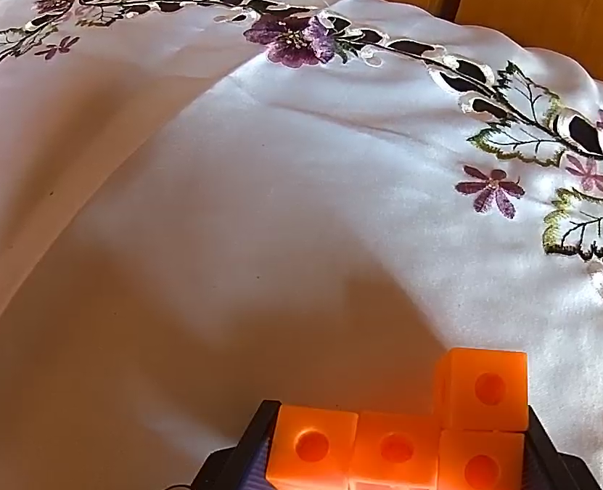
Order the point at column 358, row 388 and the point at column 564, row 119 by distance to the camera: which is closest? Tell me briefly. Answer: It looks like the point at column 358, row 388 is nearer.
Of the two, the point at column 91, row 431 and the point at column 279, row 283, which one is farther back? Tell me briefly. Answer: The point at column 279, row 283 is deeper.
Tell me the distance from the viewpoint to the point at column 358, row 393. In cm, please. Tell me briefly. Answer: Approximately 12.0cm.
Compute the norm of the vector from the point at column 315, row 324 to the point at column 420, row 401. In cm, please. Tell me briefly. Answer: I'd say 3.9cm.
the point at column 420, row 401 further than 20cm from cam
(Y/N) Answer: N
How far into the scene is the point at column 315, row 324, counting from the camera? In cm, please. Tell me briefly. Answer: About 13.2cm from the camera.
